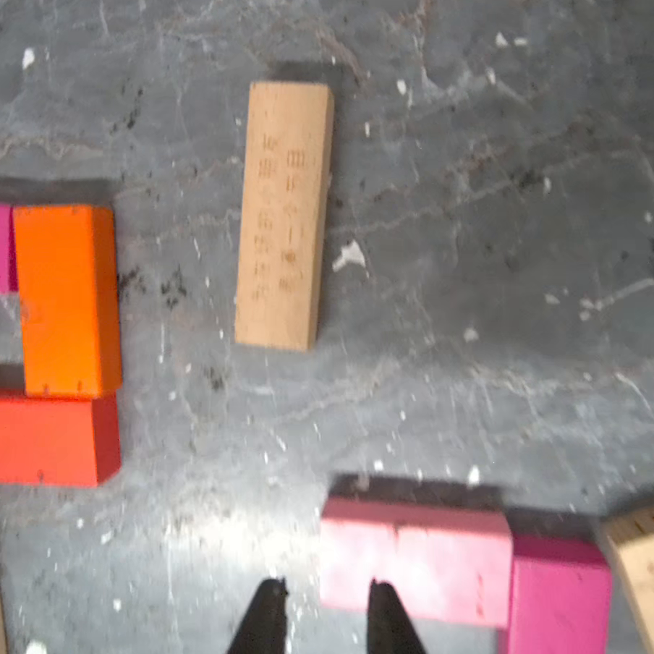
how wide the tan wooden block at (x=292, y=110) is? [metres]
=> 0.026 metres
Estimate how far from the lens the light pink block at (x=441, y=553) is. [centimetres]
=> 15.2 centimetres
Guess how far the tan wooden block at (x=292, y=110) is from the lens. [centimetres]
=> 14.6 centimetres
